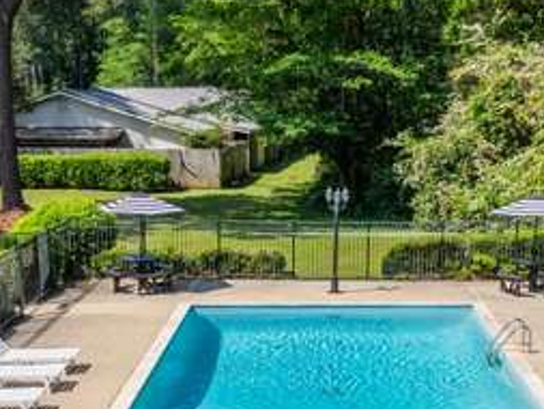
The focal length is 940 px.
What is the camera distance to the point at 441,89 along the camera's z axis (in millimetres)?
33287

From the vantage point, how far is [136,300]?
70.4 ft

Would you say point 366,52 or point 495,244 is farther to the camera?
point 366,52

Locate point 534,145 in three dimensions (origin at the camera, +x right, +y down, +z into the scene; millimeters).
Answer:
(7762, -1745, 27724)

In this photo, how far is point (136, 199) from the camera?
21906 mm

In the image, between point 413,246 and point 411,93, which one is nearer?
point 413,246

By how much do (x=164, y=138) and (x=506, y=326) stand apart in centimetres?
3007

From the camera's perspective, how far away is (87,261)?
23.5 meters

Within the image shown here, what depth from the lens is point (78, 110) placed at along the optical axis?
47189 millimetres

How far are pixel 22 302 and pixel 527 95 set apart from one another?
16800 mm

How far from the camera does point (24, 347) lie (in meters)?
17.3

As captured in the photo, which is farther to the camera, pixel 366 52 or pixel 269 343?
pixel 366 52

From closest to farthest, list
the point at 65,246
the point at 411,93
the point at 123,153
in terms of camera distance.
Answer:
1. the point at 65,246
2. the point at 411,93
3. the point at 123,153

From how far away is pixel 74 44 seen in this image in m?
78.7

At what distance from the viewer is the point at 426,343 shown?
63.6 ft

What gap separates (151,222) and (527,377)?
1546 cm

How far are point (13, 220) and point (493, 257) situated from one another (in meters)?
17.4

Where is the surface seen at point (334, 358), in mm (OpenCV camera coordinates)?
(1235, 3042, 18471)

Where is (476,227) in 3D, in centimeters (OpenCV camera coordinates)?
(551, 61, 2518)

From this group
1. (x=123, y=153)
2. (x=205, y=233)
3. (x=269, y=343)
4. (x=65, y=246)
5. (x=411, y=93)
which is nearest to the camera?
(x=269, y=343)

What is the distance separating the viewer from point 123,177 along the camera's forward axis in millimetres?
42629

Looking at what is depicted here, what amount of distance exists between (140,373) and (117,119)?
31879mm

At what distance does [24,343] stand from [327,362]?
568 cm
